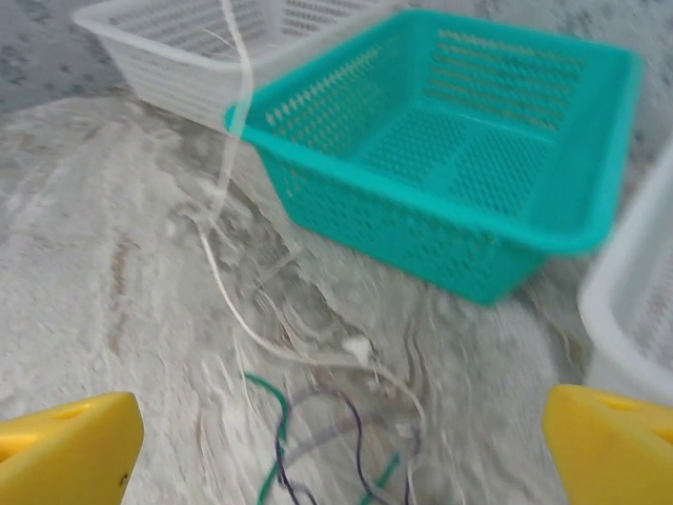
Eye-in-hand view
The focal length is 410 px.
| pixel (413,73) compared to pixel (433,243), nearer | pixel (433,243) |
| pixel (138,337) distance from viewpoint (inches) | 11 |
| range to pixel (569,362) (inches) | 11 |
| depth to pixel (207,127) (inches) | 19 |
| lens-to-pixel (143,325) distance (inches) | 12 |
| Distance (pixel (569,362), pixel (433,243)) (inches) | 5 |
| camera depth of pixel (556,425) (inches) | 4 |
